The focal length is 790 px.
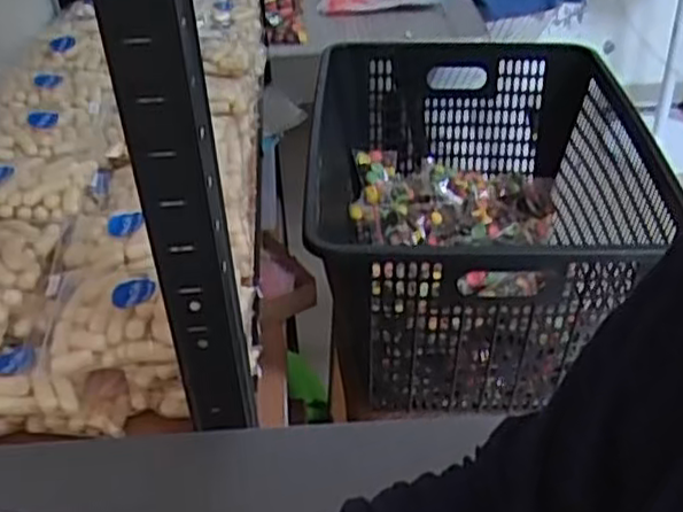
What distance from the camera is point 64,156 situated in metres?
0.71

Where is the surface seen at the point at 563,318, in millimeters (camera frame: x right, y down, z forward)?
(253, 71, 896)

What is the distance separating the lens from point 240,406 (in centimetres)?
53.6

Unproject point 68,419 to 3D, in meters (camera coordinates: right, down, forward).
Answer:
(-0.181, 0.108, 0.530)

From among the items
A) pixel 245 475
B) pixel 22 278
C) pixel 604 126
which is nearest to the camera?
pixel 245 475

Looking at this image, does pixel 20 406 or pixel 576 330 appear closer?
pixel 20 406

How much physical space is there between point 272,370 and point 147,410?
1.856ft

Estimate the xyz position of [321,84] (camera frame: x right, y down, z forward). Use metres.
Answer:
(-0.030, -0.264, 1.219)

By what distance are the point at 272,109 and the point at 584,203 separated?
0.52 meters

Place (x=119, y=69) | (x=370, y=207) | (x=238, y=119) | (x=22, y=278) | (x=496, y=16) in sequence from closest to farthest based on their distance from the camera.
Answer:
(x=119, y=69), (x=22, y=278), (x=238, y=119), (x=370, y=207), (x=496, y=16)

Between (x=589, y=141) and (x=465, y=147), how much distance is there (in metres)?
0.22

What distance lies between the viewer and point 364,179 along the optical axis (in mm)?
1322

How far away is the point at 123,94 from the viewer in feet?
1.22

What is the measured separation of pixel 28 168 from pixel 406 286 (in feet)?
1.31

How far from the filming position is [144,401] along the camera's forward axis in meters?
0.55

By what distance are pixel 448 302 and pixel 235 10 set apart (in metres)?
0.55

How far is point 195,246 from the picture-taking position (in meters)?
0.44

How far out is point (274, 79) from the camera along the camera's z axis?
1.33 meters

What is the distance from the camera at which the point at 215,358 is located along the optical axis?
496mm

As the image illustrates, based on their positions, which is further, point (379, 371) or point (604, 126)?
point (604, 126)

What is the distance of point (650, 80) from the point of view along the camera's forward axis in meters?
2.67

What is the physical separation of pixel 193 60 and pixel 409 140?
38.22 inches

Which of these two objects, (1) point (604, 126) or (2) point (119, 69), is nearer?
(2) point (119, 69)
